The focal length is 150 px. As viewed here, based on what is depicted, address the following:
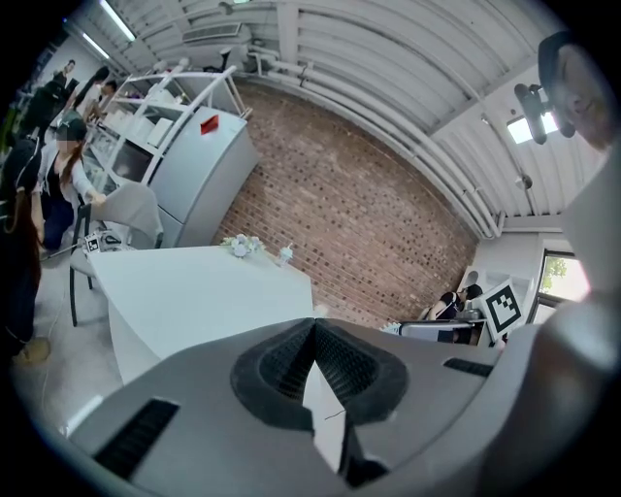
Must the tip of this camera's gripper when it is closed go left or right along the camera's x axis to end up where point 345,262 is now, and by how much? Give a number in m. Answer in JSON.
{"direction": "right", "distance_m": 0.344}

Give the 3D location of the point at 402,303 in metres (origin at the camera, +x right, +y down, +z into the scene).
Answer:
(1.138, 0.737, 1.642)

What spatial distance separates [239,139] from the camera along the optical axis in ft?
2.83

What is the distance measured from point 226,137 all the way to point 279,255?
93.9 centimetres

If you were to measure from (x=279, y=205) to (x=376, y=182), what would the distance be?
3.647 ft

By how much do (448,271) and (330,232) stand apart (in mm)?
1906

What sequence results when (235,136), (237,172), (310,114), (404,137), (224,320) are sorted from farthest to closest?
(310,114)
(404,137)
(237,172)
(235,136)
(224,320)

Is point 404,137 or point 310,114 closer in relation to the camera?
point 404,137

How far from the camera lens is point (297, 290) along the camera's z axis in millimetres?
822

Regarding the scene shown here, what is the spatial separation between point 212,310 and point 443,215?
253.9 centimetres

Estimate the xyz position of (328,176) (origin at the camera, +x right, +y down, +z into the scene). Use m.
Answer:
(0.164, -0.740, 1.472)

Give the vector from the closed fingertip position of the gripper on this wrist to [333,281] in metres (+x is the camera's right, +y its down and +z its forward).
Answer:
(0.210, 0.325, 1.430)

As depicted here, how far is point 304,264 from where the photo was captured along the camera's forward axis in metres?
1.50

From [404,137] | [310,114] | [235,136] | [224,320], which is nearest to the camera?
[224,320]

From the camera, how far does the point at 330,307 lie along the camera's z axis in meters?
1.55

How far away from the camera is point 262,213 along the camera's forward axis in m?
1.43

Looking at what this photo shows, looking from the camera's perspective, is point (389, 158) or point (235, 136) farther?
point (389, 158)

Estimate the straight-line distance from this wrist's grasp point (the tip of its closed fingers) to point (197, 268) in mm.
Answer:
510

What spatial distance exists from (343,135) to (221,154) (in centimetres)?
134.1

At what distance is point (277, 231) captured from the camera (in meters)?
1.46

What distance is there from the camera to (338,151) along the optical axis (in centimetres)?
146.4

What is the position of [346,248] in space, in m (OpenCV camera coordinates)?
(0.359, 0.034, 1.534)

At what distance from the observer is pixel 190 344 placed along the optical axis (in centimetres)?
19.4

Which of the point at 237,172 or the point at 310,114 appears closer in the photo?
the point at 237,172

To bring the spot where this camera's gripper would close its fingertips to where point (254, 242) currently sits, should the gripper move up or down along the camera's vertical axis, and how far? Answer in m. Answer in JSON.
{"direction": "up", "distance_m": 0.074}

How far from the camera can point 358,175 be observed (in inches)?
59.03

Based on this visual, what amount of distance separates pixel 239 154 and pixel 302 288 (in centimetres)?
112.1
